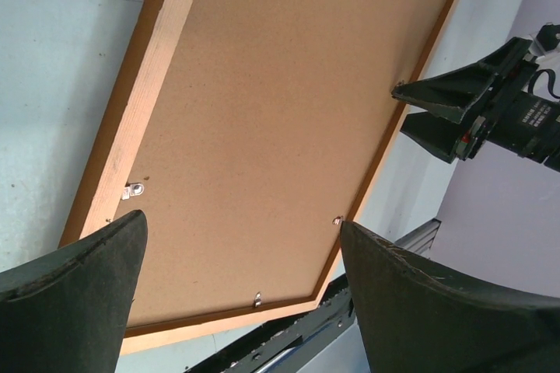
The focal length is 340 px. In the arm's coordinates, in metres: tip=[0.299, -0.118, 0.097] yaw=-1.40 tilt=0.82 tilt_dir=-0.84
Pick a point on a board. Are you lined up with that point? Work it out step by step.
Board: at (264, 132)
Where the gripper would land if lowered straight down: (153, 171)
Offset right in the picture ≈ 0.094 m
Offset up in the picture ≈ 0.003 m
Picture right, in the arm's axes = (cos(yaw), sin(yaw)) = (cos(-1.40), sin(-1.40)) = (0.170, -0.985)
Picture up, in the arm's axes = (-sin(yaw), cos(yaw)) = (0.985, 0.170)
Move = offset right × picture right + offset up × picture up = 0.094 × (0.170, -0.985) + 0.003 × (0.985, 0.170) = (0.019, -0.092) m
Target = tip + move = (0.299, -0.118) + (0.019, -0.092) = (0.318, -0.210) m
Length of the move = √(0.019² + (-0.092)²) = 0.094 m
Lined up (within 0.02 m)? 0.094 ≥ 0.02, so no
